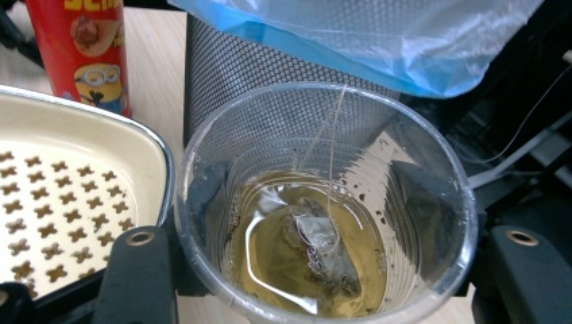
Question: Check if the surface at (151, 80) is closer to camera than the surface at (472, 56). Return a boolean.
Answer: false

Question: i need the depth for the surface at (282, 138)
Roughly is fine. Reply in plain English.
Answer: Somewhere near 14 cm.

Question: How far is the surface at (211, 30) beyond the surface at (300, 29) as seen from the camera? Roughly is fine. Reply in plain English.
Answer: I'd say 7 cm.

